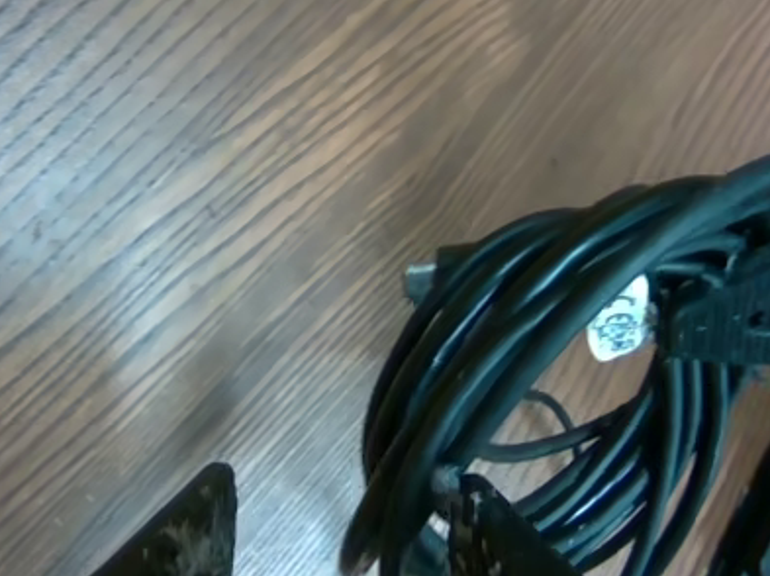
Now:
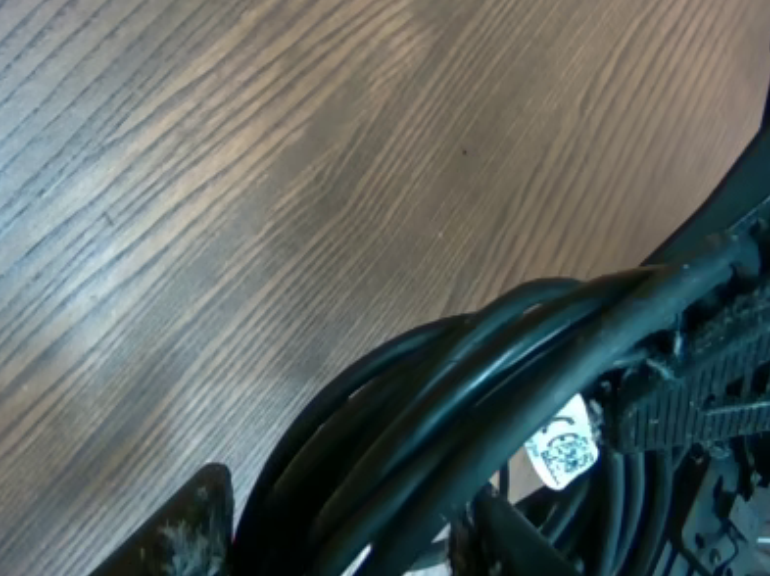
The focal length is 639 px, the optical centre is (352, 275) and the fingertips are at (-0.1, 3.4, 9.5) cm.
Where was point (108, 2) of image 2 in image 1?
[221, 3]
